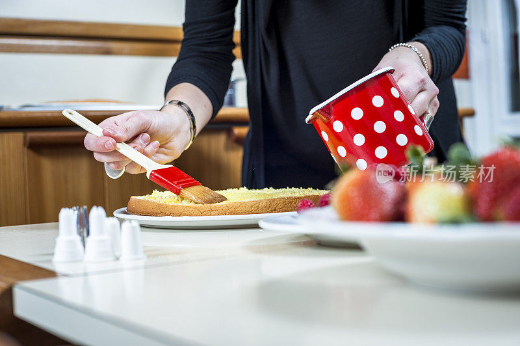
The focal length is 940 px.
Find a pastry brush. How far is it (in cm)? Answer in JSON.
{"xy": [155, 168], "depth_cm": 114.5}
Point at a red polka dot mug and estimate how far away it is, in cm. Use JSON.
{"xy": [370, 123], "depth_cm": 100.1}
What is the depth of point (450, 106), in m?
1.447
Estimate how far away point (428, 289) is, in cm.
74.1
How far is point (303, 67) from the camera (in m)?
1.490
